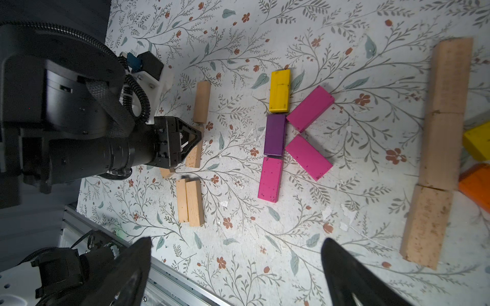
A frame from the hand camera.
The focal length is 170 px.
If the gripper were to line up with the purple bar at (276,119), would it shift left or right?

I'm going with right.

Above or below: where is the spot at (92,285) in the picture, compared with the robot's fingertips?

In the picture, the spot at (92,285) is below the robot's fingertips.

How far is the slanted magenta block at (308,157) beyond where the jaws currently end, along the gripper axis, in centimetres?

Still 14.6 centimetres.

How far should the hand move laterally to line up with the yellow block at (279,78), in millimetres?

Approximately 64 millimetres right.

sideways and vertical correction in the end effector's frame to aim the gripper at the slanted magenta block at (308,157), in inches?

To line the gripper up with the slanted magenta block at (308,157) in its own frame, it should move 3.8 inches right and 1.0 inches down.

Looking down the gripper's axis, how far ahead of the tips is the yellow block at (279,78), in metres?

0.223 metres in the pointing direction.

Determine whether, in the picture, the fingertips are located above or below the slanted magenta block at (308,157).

In the picture, the fingertips are below the slanted magenta block at (308,157).

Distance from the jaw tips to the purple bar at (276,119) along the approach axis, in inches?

7.6 inches from the fingertips.

